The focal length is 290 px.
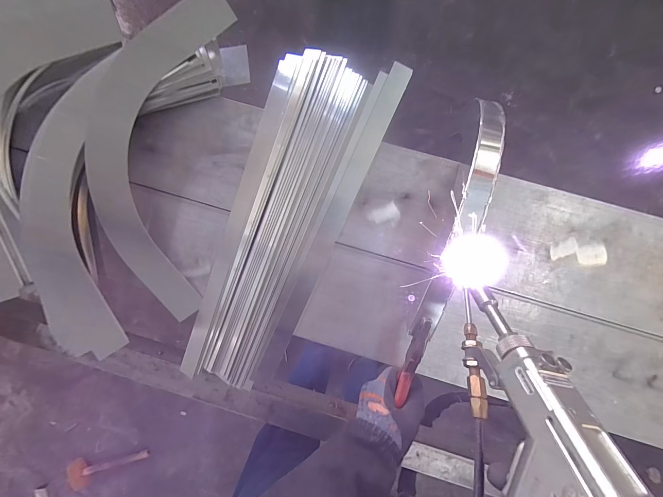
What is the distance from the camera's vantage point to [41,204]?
0.391 metres

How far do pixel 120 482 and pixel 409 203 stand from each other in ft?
5.446

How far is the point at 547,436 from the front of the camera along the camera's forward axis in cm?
18.3

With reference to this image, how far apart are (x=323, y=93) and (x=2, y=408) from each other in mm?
1801

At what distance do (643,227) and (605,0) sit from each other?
1.021 meters

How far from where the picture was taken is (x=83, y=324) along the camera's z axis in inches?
15.50

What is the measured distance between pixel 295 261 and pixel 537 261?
0.333m

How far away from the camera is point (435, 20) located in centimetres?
96.8

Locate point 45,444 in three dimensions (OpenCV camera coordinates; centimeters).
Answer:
(-120.4, 82.5, 121.5)

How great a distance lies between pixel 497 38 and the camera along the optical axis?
971 mm

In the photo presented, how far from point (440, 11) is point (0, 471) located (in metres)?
2.478

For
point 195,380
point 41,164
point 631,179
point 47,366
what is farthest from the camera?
point 47,366

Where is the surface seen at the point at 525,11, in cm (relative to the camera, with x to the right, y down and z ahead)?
(63.2, -77.5, 94.1)

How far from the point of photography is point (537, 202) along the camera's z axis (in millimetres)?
388

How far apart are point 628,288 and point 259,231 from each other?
1.665 feet

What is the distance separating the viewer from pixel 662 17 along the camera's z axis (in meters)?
0.900

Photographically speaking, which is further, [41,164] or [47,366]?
[47,366]

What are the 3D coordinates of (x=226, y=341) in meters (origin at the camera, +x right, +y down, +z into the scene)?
(-0.157, 0.139, 0.429)

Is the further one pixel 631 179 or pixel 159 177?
pixel 631 179

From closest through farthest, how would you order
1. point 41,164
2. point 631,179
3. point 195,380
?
point 41,164 → point 195,380 → point 631,179

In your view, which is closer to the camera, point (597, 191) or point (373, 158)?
point (373, 158)

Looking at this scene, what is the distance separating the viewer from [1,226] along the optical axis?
1.383 feet

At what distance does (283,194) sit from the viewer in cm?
40.1
